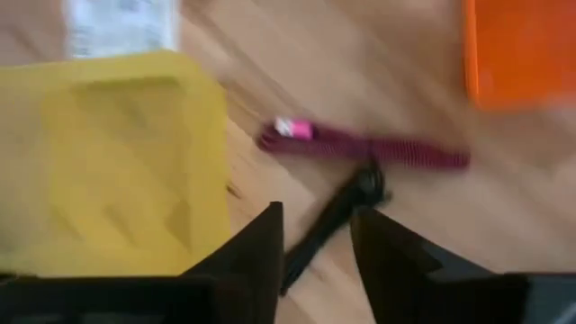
To avoid the yellow bin located at 112,121, the gripper should sidestep right.
The white printed label card located at 117,27 is out of line with the gripper, and to fix that it must be moved in the image to the right.
Vertical direction in the photo, the yellow bin located at 112,121 to the white printed label card located at 117,27: up.
